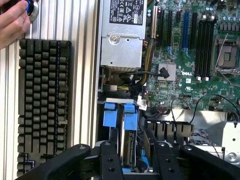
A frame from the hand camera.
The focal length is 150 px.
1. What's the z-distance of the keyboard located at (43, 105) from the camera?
I'd estimate 36.8 centimetres.
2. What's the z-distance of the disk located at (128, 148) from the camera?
I'd estimate 25.0 centimetres.
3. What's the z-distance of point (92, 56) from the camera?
I'd estimate 38.8 centimetres.
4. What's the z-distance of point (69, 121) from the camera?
I'd estimate 39.3 centimetres.
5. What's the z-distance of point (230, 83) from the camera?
I'd estimate 38.5 centimetres.
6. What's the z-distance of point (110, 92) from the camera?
I'd estimate 28.9 centimetres.
